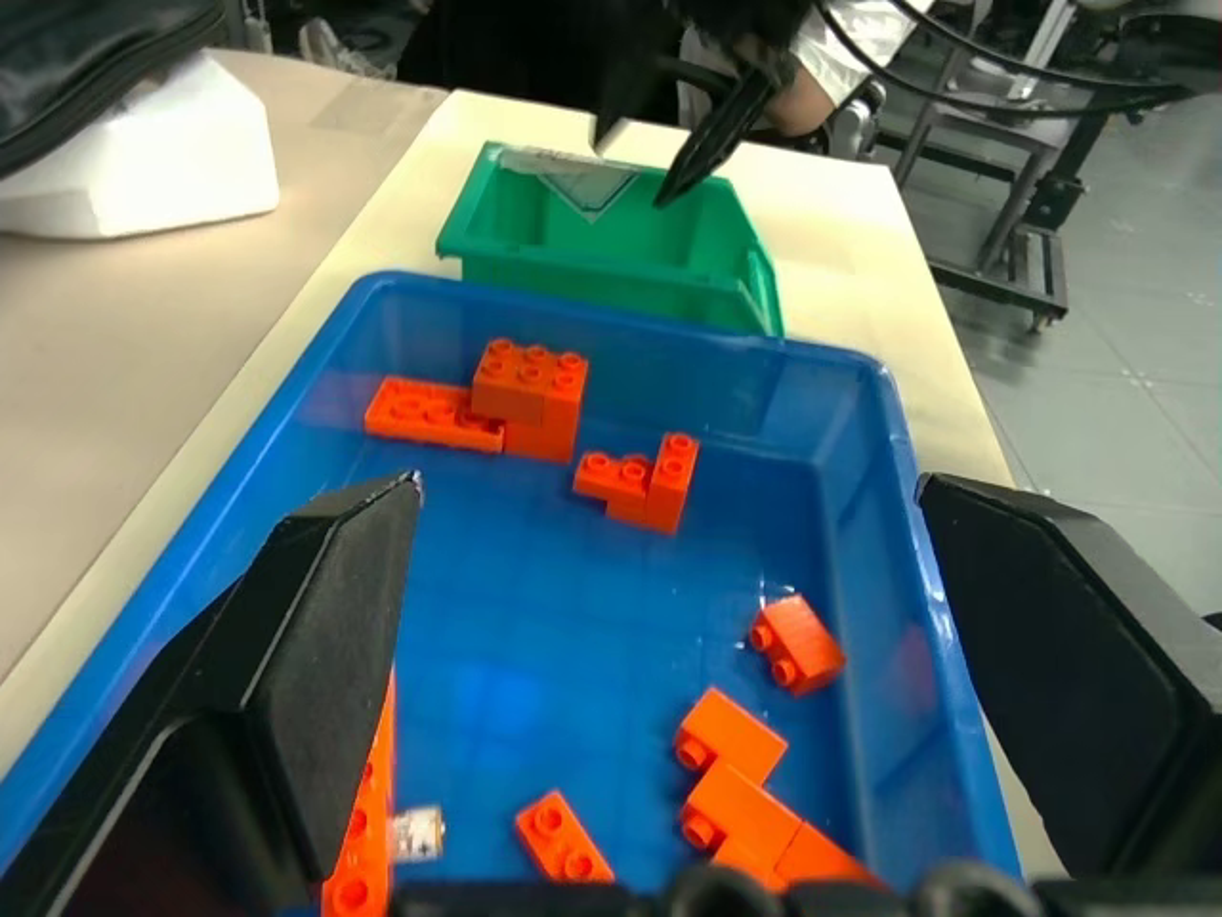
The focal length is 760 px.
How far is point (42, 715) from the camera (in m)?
0.226
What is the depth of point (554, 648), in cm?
26.2
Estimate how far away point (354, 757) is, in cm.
7.7
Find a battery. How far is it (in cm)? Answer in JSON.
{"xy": [415, 830], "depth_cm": 20.3}
